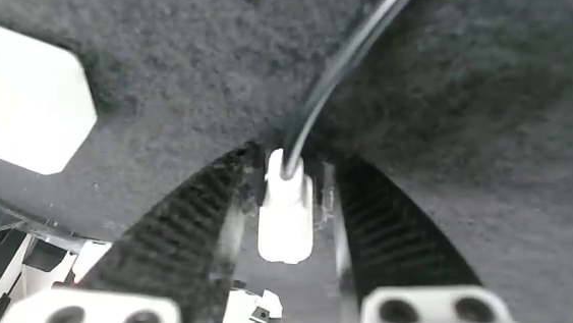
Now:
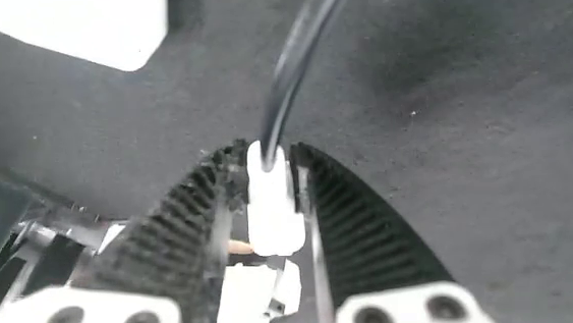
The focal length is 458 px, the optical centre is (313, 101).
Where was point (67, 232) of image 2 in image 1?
[46, 240]
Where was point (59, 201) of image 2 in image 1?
[32, 218]
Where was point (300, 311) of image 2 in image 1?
[283, 320]
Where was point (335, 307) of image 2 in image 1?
on the gripper
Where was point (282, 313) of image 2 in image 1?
[266, 319]
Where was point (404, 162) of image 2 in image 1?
hidden
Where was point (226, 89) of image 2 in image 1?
[176, 167]
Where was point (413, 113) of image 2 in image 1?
hidden
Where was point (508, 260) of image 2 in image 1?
out of view
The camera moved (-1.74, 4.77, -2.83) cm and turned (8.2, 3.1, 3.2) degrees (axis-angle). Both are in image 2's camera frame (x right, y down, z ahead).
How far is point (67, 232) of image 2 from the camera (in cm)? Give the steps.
Same point in image 1: (46, 240)
Lens distortion: small
Without the rotation = (46, 240) rotated by (-8.2, -3.1, -3.2) degrees = (5, 339)
Shift in y = 339 - 232 = 107 px
Pixels from centre = 339 - 101 = 238 px
Depth = (focal length × move down - pixels from centre × move ahead) / shift = (458 × 4.77 - 238 × (-2.83)) / 107 = (2184.66 - (-673.54)) / 107 = 2858.2 / 107 = 26.7 cm
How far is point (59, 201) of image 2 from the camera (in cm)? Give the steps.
Same point in image 1: (32, 218)
Lens distortion: small
Without the rotation = (32, 218) rotated by (-8.2, -3.1, -3.2) degrees = (-10, 315)
Shift in y = 315 - 201 = 114 px
Pixels from centre = 315 - 101 = 214 px
Depth = (focal length × move down - pixels from centre × move ahead) / shift = (458 × 4.77 - 214 × (-2.83)) / 114 = (2184.66 - (-605.62)) / 114 = 2790.28 / 114 = 24.5 cm
